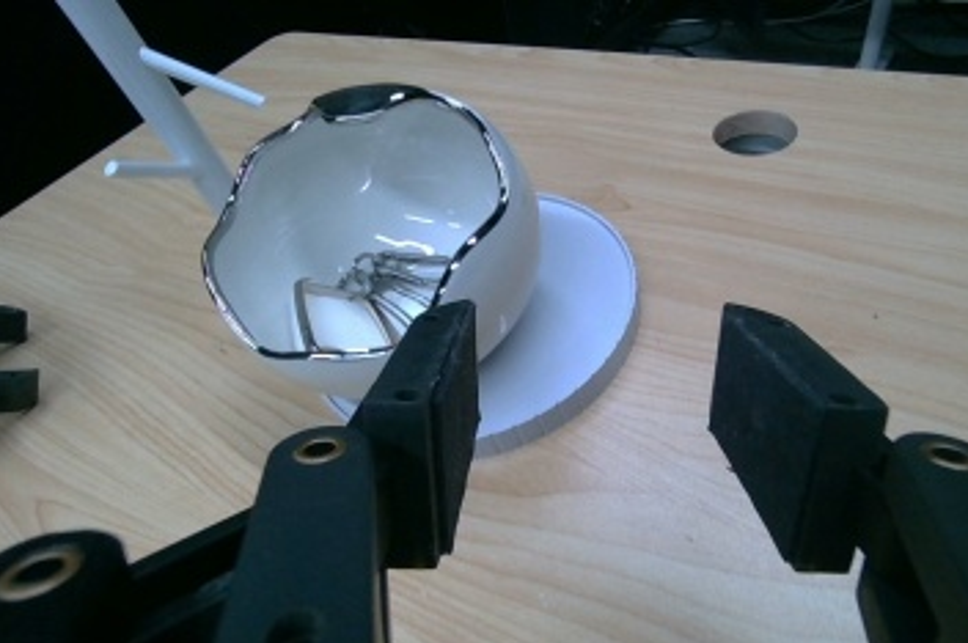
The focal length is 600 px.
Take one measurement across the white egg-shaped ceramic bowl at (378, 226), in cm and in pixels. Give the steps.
True span ~ 13.2 cm
Edge pixels: (211, 289), (529, 183)
Apparent span = sqrt((529 - 211)**2 + (289 - 183)**2) = 335 px
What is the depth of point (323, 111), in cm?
23.6
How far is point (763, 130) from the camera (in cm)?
38.9
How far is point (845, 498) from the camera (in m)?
0.077
